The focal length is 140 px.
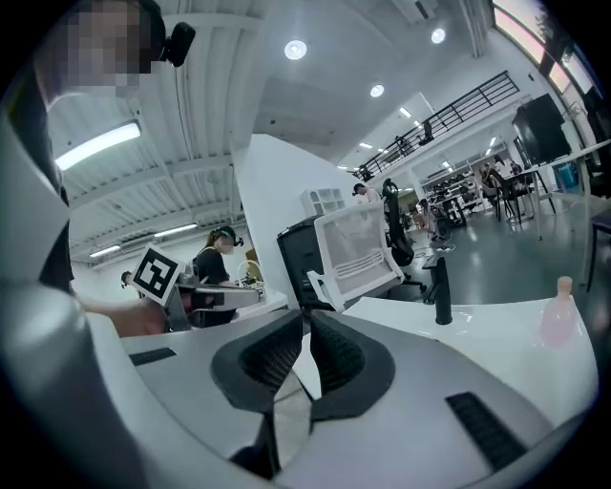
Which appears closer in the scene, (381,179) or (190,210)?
(190,210)

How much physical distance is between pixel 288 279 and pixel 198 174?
97.64 inches

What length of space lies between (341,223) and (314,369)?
646mm

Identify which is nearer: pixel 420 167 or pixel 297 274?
pixel 297 274

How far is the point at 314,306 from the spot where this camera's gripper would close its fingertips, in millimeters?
1503

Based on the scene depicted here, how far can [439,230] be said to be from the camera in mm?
2328

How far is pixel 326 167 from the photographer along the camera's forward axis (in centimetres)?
356.5

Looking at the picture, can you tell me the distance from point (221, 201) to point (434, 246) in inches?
195.48

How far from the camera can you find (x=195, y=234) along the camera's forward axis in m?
3.868

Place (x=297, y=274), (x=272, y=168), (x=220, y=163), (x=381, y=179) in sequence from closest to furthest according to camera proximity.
(x=297, y=274), (x=220, y=163), (x=272, y=168), (x=381, y=179)

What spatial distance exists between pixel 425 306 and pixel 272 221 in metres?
1.666

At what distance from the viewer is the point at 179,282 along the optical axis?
159 millimetres

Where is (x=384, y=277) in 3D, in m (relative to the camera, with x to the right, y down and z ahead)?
(0.460, 0.222, 0.790)

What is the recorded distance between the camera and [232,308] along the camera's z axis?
0.195 m

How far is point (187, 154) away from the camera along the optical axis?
1.629 metres

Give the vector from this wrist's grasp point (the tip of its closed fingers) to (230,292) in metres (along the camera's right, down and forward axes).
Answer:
(-0.108, 0.026, 0.090)

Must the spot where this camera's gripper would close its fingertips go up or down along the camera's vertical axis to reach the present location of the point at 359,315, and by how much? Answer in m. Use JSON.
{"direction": "down", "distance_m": 0.228}

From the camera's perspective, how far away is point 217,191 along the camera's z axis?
2961 millimetres

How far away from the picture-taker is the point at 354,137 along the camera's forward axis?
17.866ft

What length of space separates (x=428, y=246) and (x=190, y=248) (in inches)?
239.20

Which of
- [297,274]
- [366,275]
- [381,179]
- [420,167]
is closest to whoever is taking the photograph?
[366,275]

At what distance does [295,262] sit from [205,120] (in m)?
2.086

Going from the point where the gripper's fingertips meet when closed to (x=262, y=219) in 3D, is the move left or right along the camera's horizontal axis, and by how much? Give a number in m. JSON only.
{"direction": "left", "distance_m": 0.540}

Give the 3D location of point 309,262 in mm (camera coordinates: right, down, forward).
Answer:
(28, 216, 1412)

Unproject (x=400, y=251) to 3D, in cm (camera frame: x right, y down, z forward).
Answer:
(84.3, 10.3, 117.3)

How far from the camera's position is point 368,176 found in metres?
6.026

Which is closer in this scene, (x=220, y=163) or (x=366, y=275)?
(x=366, y=275)
